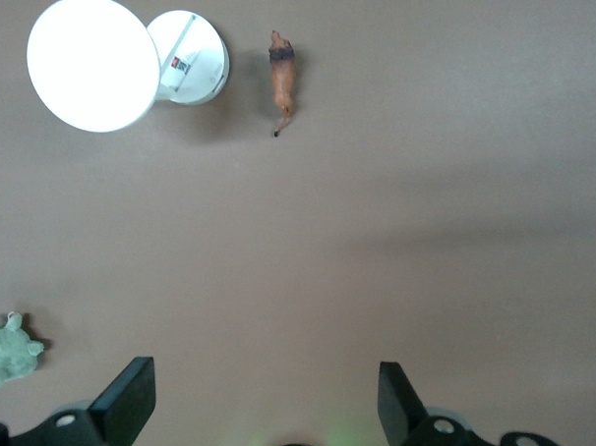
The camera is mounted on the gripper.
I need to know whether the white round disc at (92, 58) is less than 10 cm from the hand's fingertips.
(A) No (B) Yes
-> A
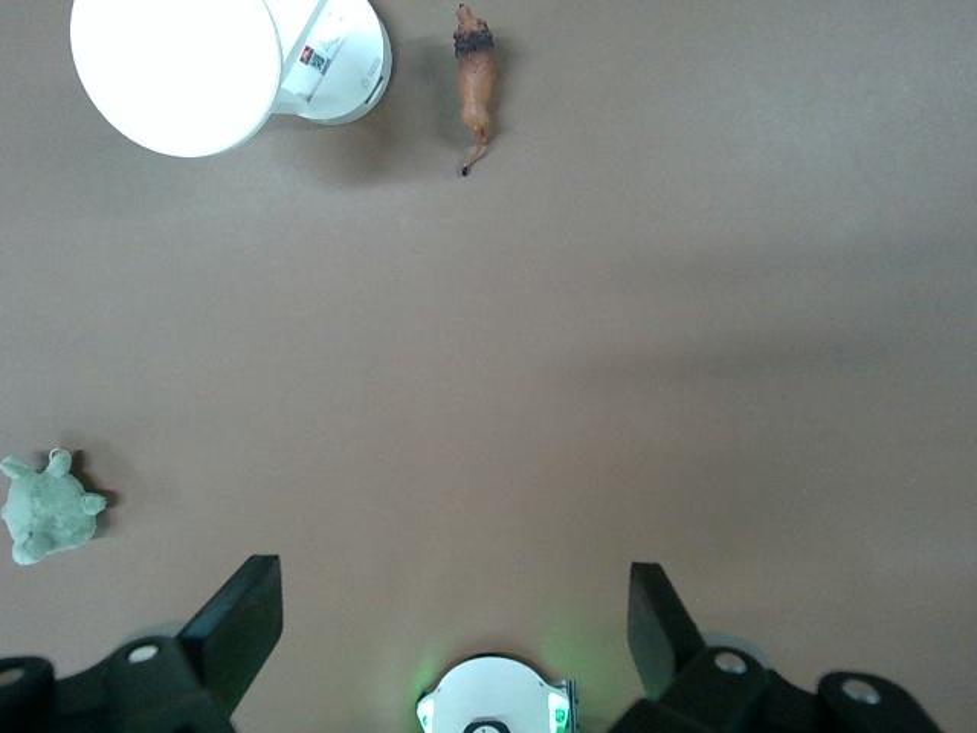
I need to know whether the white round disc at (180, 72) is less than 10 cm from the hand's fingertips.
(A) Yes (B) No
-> B
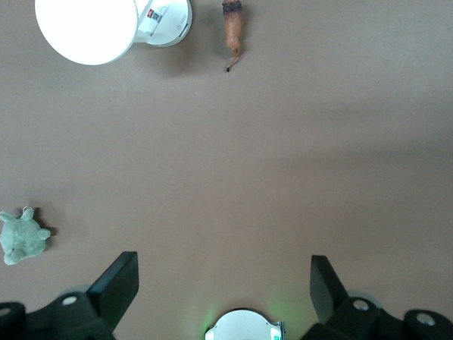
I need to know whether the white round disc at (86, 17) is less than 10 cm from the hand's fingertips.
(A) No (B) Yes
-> A
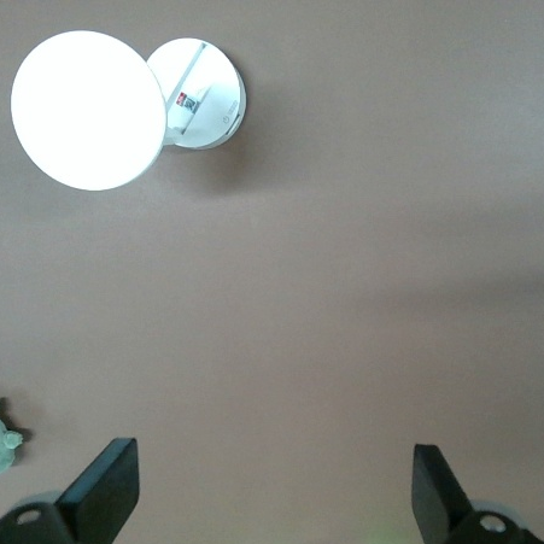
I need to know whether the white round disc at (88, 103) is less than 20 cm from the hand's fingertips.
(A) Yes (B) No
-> B
